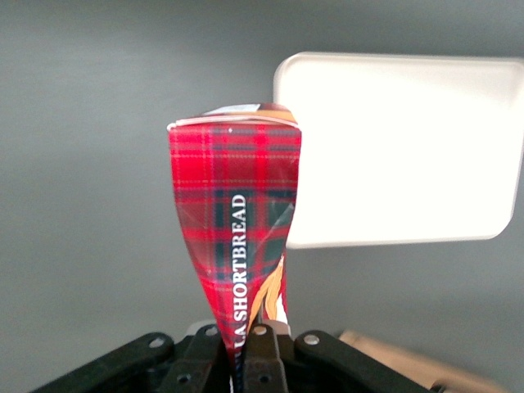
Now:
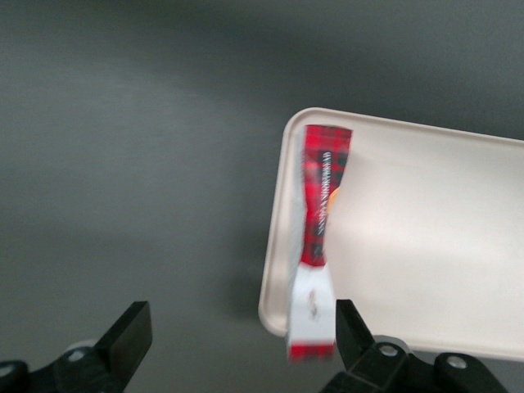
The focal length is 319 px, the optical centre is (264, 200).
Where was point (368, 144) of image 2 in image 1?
[349, 77]
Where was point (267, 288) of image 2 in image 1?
hidden
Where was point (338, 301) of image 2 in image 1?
on the gripper
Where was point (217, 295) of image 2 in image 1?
hidden
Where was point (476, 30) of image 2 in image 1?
out of view
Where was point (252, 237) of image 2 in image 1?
hidden
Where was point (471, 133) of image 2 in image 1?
[433, 55]
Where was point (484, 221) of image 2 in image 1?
[449, 129]
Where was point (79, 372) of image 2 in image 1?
on the gripper
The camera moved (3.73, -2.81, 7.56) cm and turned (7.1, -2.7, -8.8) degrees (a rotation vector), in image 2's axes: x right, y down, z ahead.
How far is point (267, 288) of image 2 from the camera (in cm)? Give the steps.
In image 1: hidden, so can't triangulate
Depth by eye ≈ 37.7 cm
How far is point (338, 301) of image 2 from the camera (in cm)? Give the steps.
In image 1: it moves with the camera, so can't triangulate
Depth by eye ≈ 14.2 cm
